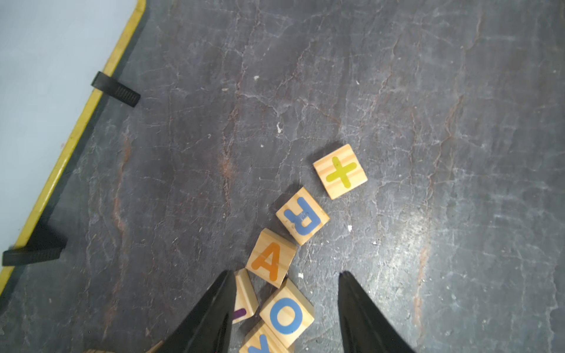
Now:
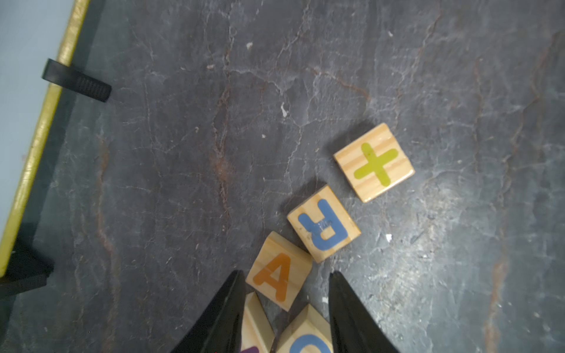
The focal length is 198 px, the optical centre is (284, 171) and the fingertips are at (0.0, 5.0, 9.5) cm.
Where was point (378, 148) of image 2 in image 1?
[344, 161]
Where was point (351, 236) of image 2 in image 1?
[323, 222]
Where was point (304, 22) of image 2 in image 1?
[298, 67]
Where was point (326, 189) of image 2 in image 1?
[302, 190]
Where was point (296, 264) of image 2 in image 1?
[284, 249]
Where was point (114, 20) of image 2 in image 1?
[148, 44]
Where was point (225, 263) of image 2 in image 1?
[222, 244]
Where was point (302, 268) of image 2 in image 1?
[289, 253]
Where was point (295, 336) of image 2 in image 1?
[275, 299]
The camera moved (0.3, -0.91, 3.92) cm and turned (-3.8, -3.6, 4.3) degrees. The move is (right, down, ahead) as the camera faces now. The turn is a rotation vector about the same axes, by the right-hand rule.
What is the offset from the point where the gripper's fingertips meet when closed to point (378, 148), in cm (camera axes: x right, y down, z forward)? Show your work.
Match in image 1: (344, 161)
Lens distortion: small
Without the rotation = (344, 161) rotated by (3.8, 3.6, -4.3) degrees = (357, 142)
Shift in x = 357 - 378 = -21 px
Pixels from centre = 357 - 284 = 73 px
Depth = (focal length * move right - pixels from centre * move ahead) / shift = (198 * 0.3 - 73 * 3.92) / (-21) = (59.4 - 286.16) / (-21) = -226.76 / (-21) = 10.8 cm
Right of the camera = (x - centre x) * depth / focal length = (378 - 284) * 10.8 / 198 = 5.1 cm
Down from the camera = (y - centre y) * depth / focal length = (148 - 171) * 10.8 / 198 = -1.3 cm
From the fingertips = (right, down, depth) - fingertips = (5.1, -1.3, 10.8) - (0.0, 5.0, 9.5) = (5.1, -6.3, 1.3) cm
Between the fingers? no
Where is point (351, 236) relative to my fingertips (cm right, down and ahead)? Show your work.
Match in image 1: (323, 222)
Lens distortion: small
Without the rotation = (323, 222) rotated by (3.8, 3.6, -4.3) degrees = (339, 205)
Shift in y = 205 - 236 = -31 px
Pixels from centre = 205 - 171 = 34 px
Depth = (focal length * move down - pixels from centre * move ahead) / shift = (198 * (-0.91) - 34 * 3.92) / (-31) = (-180.18 - 133.28) / (-31) = -313.46 / (-31) = 10.1 cm
Right of the camera ~ 3.4 cm
Down from the camera ~ 3.1 cm
From the fingertips = (right, down, depth) - fingertips = (3.4, 3.1, 10.1) - (0.0, 5.0, 9.5) = (3.4, -1.9, 0.6) cm
Between the fingers? maybe
